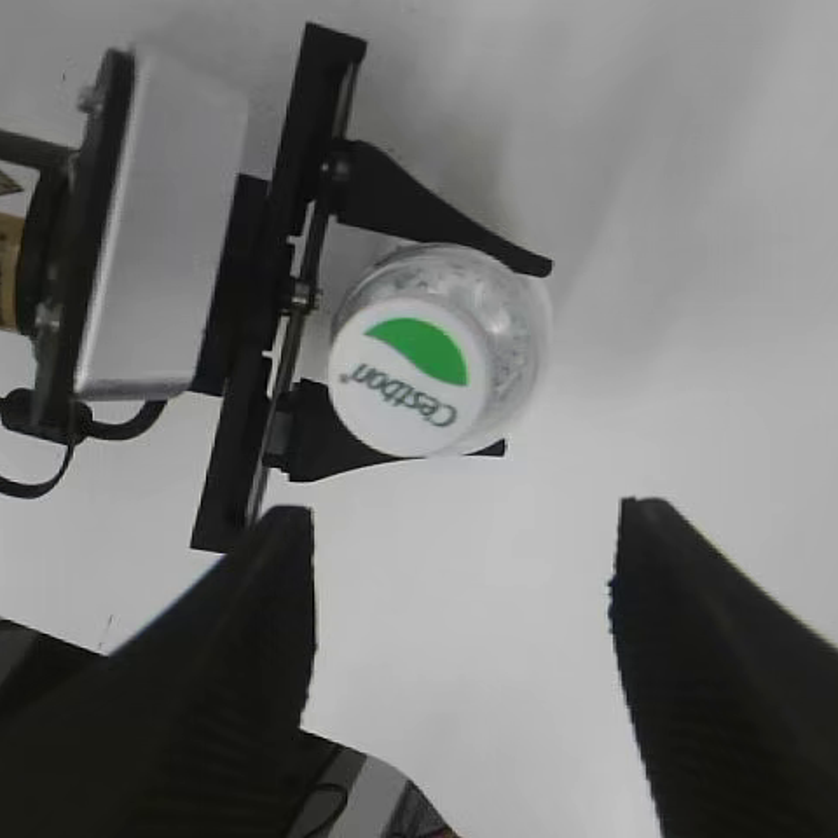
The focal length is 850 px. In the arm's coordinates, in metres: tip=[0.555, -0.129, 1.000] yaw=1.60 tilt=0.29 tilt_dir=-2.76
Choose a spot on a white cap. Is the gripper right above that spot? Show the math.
White cap: pixel (411, 362)
Where the gripper would land: (502, 420)
Error right in the picture ≈ -0.014 m
Error up in the picture ≈ 0.023 m
Picture right, in the arm's axes = (cos(yaw), sin(yaw)) = (cos(1.60), sin(1.60)) = (-0.029, 1.000)
Picture up, in the arm's axes = (-sin(yaw), cos(yaw)) = (-1.000, -0.029)
Move = error right * picture right + error up * picture up = -0.014 * (-0.029, 1.000) + 0.023 * (-1.000, -0.029) = (-0.023, -0.015) m
Target = tip + move = (0.555, -0.129) + (-0.023, -0.015) = (0.532, -0.144) m
Distance to move = sqrt((-0.023)^2 + (-0.015)^2) = 0.027 m
Lined up (within 0.02 m)? 0.027 >= 0.02, so no
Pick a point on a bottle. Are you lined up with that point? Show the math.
Bottle: pixel (442, 330)
Where the gripper would land: (502, 420)
Error right in the picture ≈ -0.008 m
Error up in the picture ≈ 0.029 m
Picture right, in the arm's axes = (cos(yaw), sin(yaw)) = (cos(1.60), sin(1.60)) = (-0.029, 1.000)
Picture up, in the arm's axes = (-sin(yaw), cos(yaw)) = (-1.000, -0.029)
Move = error right * picture right + error up * picture up = -0.008 * (-0.029, 1.000) + 0.029 * (-1.000, -0.029) = (-0.029, -0.009) m
Target = tip + move = (0.555, -0.129) + (-0.029, -0.009) = (0.526, -0.138) m
Distance to move = sqrt((-0.029)^2 + (-0.009)^2) = 0.030 m
Lined up (within 0.02 m)? 0.030 >= 0.02, so no
